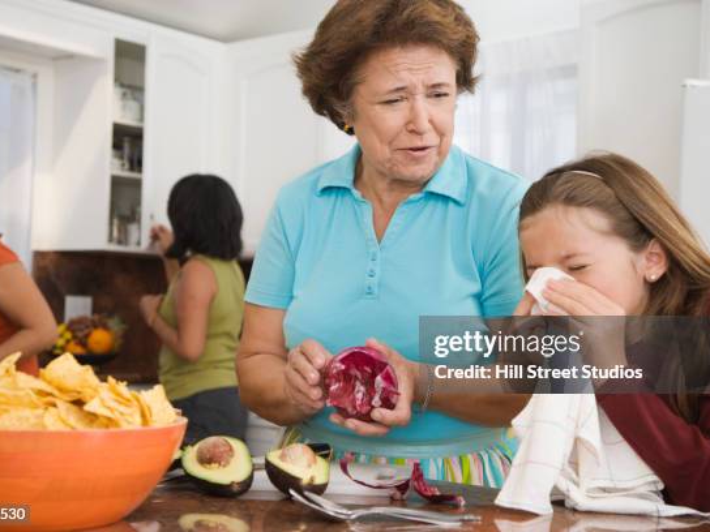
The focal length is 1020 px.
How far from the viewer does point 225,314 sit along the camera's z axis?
351 cm

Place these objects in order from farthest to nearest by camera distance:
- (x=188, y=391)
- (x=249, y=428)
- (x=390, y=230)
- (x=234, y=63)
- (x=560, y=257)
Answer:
(x=234, y=63), (x=249, y=428), (x=188, y=391), (x=390, y=230), (x=560, y=257)

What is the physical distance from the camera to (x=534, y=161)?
4.08 m

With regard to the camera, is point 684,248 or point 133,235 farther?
point 133,235

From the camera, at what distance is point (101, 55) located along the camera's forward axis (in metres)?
4.37

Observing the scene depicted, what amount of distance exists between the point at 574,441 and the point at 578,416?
52 mm

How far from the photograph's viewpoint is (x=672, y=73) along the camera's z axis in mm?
3526

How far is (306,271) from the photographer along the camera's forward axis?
5.48 ft

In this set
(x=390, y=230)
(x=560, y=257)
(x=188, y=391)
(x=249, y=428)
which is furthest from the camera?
(x=249, y=428)

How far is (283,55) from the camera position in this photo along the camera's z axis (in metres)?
4.68

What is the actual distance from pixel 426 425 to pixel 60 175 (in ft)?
11.1

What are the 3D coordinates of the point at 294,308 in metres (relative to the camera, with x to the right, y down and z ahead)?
(-0.10, 0.07, 1.66)

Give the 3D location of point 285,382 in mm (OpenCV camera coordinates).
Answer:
(-107, 179, 1556)

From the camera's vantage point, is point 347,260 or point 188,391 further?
point 188,391

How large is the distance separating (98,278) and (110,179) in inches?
22.0

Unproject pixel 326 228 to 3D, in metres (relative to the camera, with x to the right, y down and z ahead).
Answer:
(-0.05, -0.06, 1.68)

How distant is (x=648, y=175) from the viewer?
1.42 m

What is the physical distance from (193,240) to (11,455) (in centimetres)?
258

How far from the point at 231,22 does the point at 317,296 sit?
136 inches

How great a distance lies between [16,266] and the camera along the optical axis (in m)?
2.85

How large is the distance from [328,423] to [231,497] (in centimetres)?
47

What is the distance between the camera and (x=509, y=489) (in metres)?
1.11
